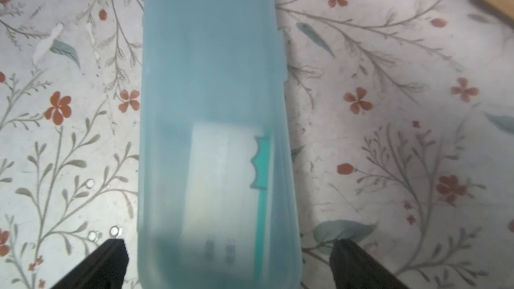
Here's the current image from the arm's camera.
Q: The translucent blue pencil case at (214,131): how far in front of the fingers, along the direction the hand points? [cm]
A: 5.3 centimetres
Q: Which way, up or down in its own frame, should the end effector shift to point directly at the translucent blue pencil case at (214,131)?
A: up
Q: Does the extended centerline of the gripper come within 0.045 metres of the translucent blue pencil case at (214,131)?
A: yep
